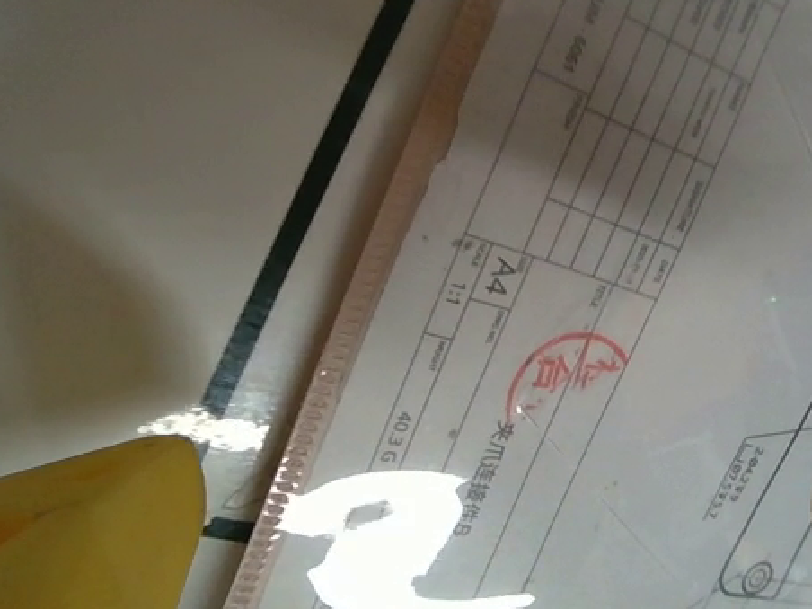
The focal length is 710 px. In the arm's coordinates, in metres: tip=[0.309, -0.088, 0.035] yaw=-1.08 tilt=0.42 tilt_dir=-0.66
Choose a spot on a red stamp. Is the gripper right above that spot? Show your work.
Red stamp: pixel (579, 358)
Spot straight below the gripper: (445, 377)
Offset right in the image ≈ 0.025 m
Offset up in the image ≈ -0.001 m
Image right, in the arm's axes = (cos(yaw), sin(yaw)) = (cos(-1.08), sin(-1.08)) = (0.471, -0.882)
Image up, in the arm's axes = (-sin(yaw), cos(yaw)) = (0.882, 0.471)
Move = offset right · image right + offset up · image up = 0.025 · (0.471, -0.882) + (-0.001) · (0.882, 0.471) = (0.011, -0.023) m
Goal = tip + move = (0.309, -0.088) + (0.011, -0.023) = (0.320, -0.111) m
Length of the move = √(0.011² + (-0.023)²) = 0.025 m
Lined up (within 0.02 m)? 0.025 ≥ 0.02, so no
